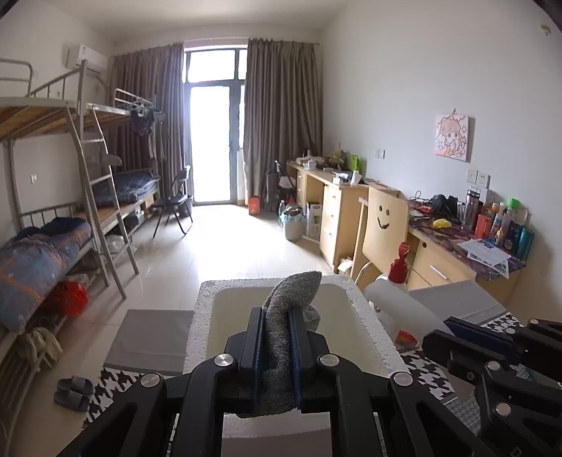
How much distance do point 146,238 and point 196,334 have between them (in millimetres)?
2816

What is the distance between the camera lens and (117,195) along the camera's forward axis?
2448 mm

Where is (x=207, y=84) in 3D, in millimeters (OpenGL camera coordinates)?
(-1115, 2285, -3178)

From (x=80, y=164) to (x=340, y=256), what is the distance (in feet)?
7.150

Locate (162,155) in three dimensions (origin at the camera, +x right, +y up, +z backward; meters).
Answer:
(-1.721, 1.114, -3.129)

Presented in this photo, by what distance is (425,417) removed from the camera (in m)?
0.044

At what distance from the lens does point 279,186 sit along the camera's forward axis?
127.76 inches

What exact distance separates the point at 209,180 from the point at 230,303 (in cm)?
374.1

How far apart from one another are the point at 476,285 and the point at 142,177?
11.991 feet

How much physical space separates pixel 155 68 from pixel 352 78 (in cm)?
285.3

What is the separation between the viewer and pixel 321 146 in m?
3.668

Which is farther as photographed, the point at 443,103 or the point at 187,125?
the point at 187,125

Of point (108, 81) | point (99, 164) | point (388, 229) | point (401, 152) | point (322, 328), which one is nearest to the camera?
point (322, 328)

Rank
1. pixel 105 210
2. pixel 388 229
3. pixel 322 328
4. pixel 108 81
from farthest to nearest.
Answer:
pixel 108 81
pixel 105 210
pixel 388 229
pixel 322 328

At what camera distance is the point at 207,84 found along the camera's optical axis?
317.2 cm

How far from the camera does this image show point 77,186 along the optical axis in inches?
91.75

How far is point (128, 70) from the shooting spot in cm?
263.9

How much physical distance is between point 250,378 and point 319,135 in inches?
153.82

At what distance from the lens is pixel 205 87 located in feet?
10.477

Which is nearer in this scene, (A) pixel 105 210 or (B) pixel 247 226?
(A) pixel 105 210

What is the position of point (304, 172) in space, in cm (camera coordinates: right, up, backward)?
(26.5, 63.1, -267.2)

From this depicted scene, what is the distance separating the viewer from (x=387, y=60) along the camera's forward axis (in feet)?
5.658

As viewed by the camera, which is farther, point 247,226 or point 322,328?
point 247,226
